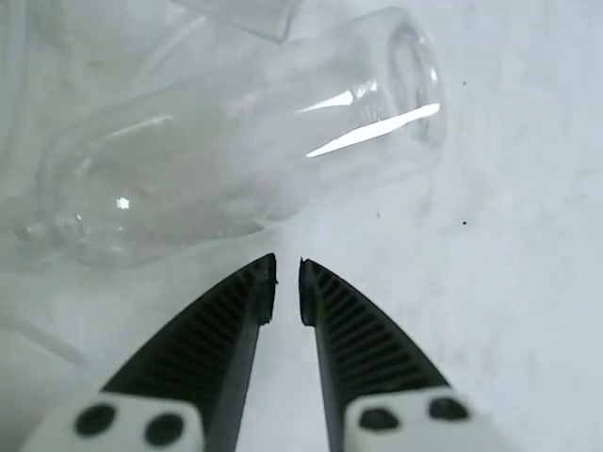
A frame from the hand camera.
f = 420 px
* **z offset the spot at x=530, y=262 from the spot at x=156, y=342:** 6 centimeters
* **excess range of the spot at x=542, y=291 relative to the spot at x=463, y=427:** 8 centimeters
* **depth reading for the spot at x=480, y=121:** 15 centimeters
